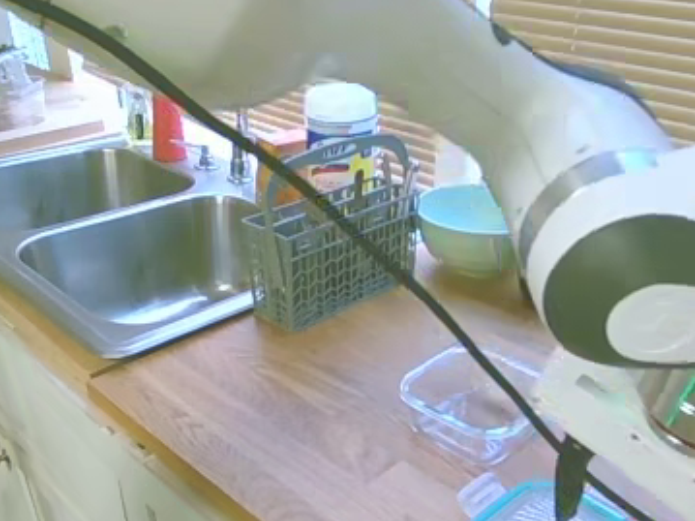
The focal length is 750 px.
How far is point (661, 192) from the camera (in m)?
0.316
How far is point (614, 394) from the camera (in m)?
0.470
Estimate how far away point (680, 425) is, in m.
0.408
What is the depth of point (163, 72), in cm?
24.4
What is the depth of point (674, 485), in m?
0.458
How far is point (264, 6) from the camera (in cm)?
23.1
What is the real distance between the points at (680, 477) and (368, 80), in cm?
29.4
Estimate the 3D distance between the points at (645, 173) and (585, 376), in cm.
18.5
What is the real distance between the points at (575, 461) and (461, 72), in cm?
28.3
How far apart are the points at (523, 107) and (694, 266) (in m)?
0.135
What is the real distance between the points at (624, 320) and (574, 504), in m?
0.254
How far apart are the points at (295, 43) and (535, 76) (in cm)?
17.9
